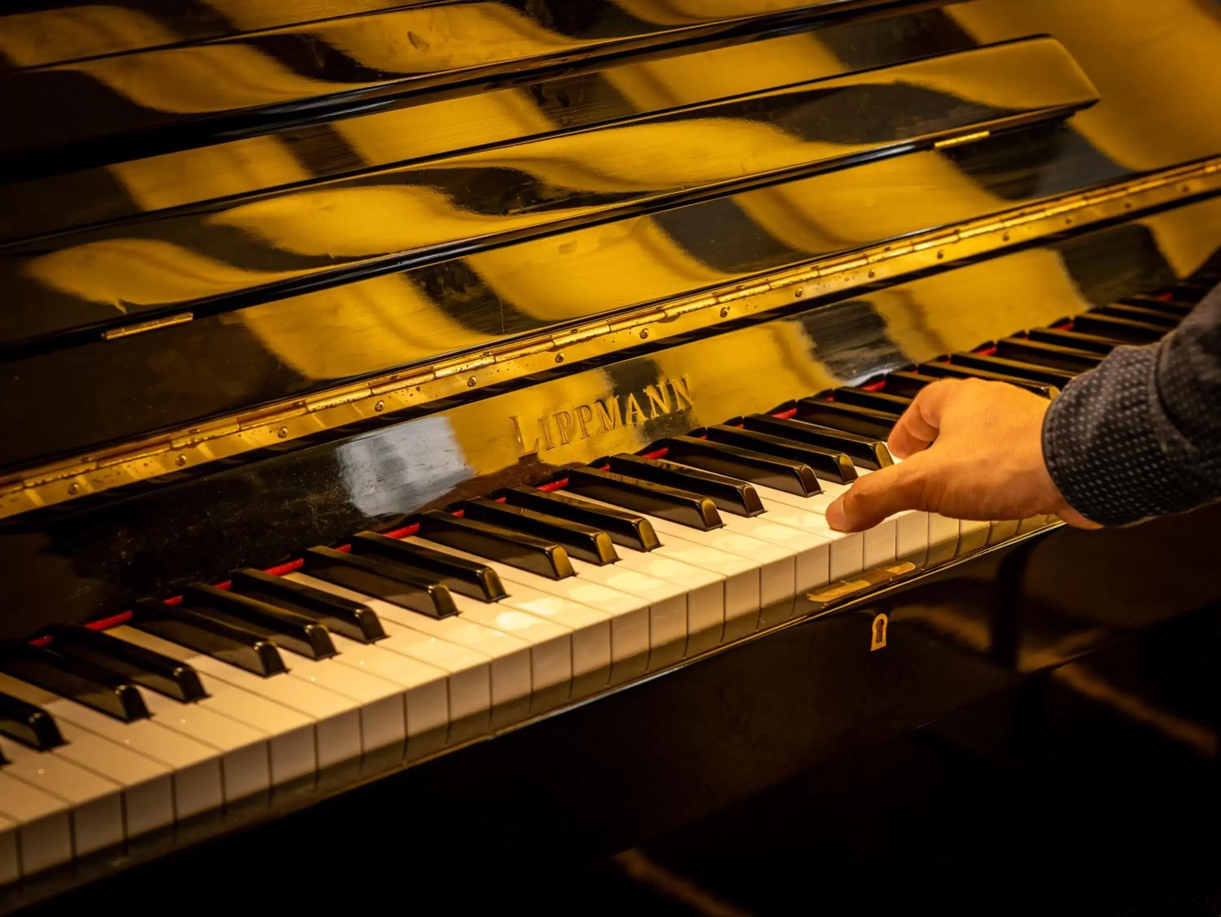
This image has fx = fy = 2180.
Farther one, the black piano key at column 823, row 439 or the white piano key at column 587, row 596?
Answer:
the black piano key
